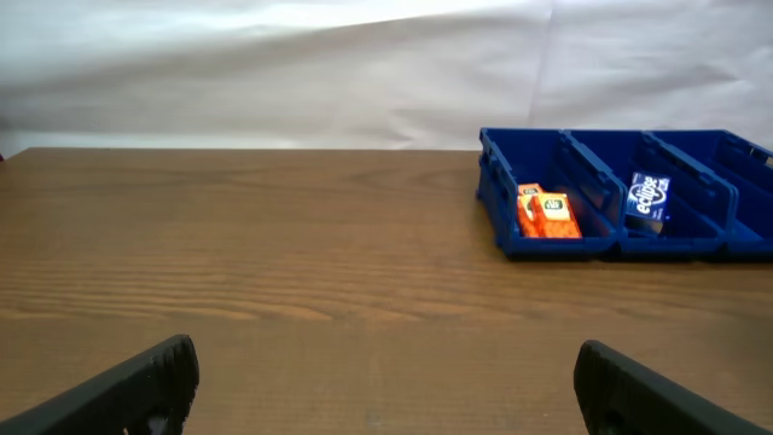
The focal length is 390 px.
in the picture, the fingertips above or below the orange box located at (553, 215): Below.
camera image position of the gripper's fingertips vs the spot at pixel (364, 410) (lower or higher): Higher.
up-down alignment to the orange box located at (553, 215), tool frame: Down 95 mm.
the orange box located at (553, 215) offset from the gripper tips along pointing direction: 284 mm.
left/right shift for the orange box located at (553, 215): Right 154 mm.
